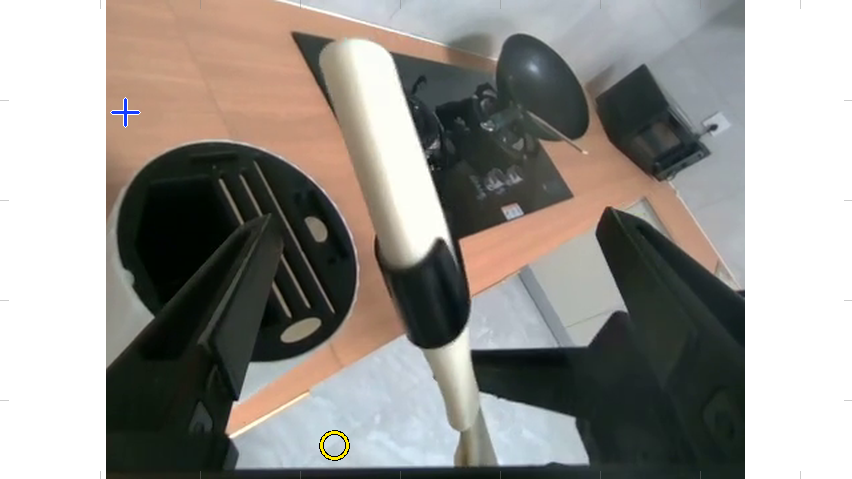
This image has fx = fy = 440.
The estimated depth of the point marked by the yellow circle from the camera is 4.1ft.
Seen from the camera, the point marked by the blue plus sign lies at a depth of 1.4ft.
